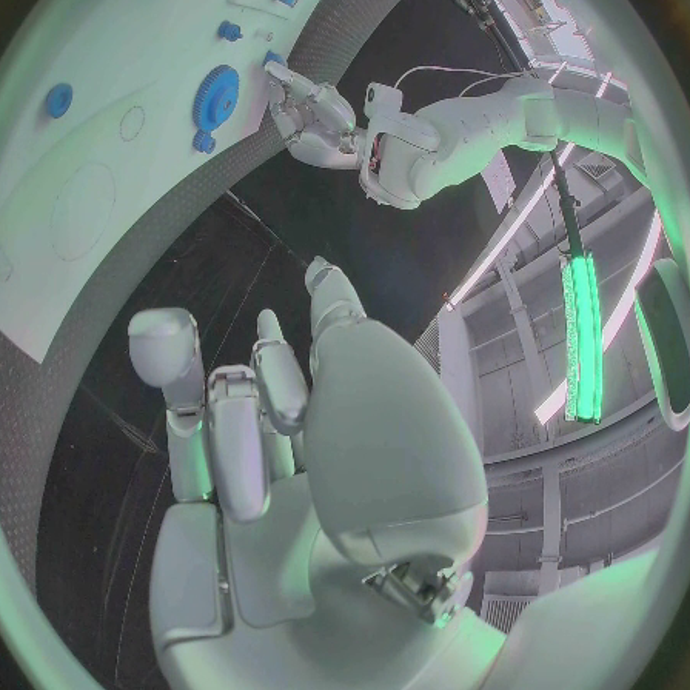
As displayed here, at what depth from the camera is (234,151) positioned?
0.811 ft

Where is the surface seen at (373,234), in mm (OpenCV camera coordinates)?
(143, -431, 961)

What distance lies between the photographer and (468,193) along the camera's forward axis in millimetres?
881

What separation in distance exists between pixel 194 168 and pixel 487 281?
3323mm

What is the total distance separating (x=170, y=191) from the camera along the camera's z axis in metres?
0.158

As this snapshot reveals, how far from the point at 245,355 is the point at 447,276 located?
1.112 m

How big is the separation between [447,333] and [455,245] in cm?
144.3

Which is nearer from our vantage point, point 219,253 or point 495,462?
point 219,253

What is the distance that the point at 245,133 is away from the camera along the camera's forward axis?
0.237 meters

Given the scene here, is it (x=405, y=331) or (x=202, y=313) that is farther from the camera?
(x=405, y=331)

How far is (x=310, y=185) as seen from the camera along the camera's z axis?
81.0 cm

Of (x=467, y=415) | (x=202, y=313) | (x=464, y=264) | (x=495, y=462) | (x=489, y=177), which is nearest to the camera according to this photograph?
(x=202, y=313)

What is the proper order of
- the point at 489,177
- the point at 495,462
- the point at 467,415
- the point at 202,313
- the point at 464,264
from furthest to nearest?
the point at 467,415 > the point at 495,462 > the point at 464,264 > the point at 489,177 > the point at 202,313

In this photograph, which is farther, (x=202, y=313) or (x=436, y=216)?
(x=436, y=216)

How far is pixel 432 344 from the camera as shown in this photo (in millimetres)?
2014

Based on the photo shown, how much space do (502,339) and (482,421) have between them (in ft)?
3.120

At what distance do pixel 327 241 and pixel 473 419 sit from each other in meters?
2.417

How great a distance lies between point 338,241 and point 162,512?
3.743ft

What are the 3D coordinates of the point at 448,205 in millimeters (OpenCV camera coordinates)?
(543, -573, 913)

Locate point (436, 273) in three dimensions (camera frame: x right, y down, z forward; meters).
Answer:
(0.527, -0.327, 1.104)

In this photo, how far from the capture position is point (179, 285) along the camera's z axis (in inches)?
21.95

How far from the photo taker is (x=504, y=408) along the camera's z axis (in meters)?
2.250

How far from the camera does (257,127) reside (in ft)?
0.842
